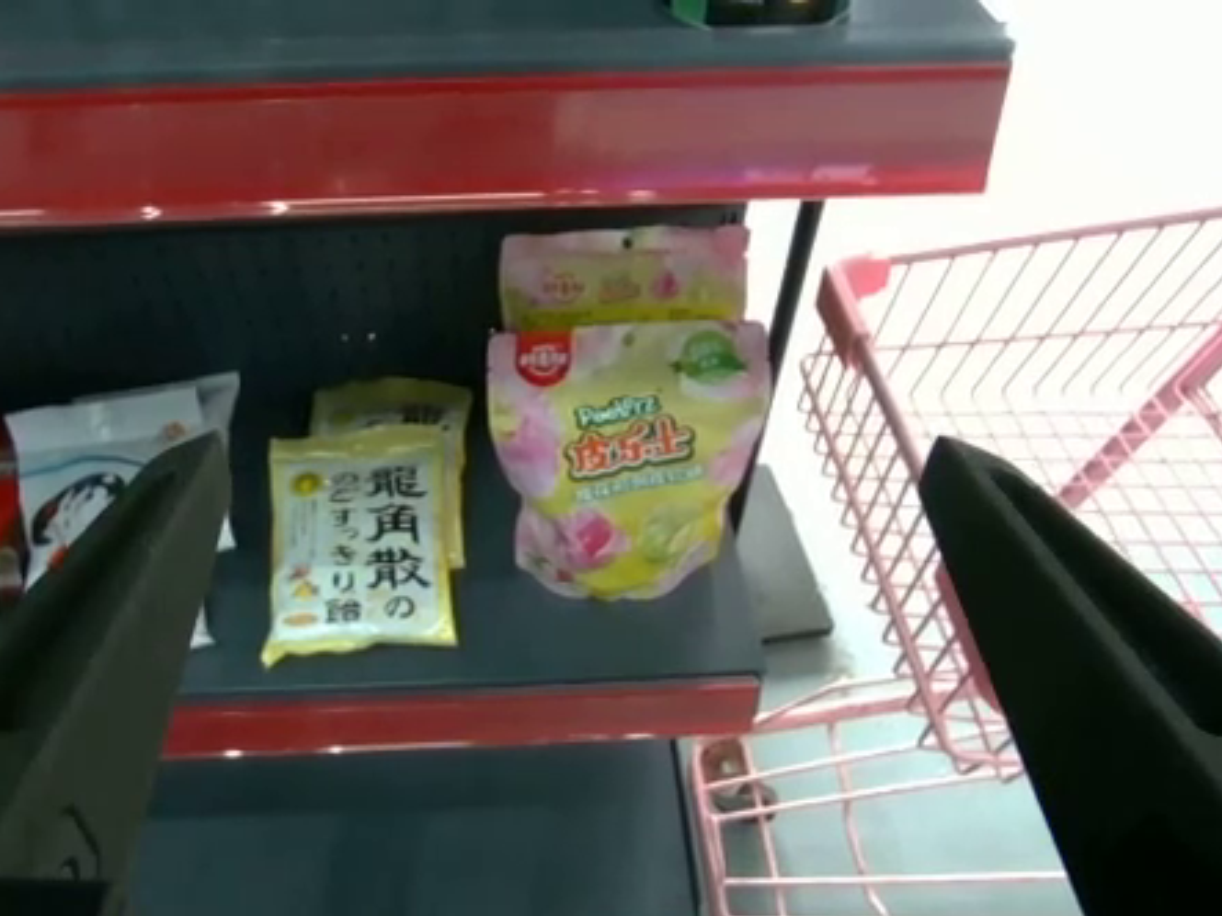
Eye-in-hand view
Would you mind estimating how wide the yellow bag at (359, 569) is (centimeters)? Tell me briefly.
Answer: The span of the yellow bag at (359, 569) from edge to edge is 12.0 cm.
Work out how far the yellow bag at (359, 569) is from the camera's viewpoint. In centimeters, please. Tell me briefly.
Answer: The distance between the lens and the yellow bag at (359, 569) is 63.2 cm.
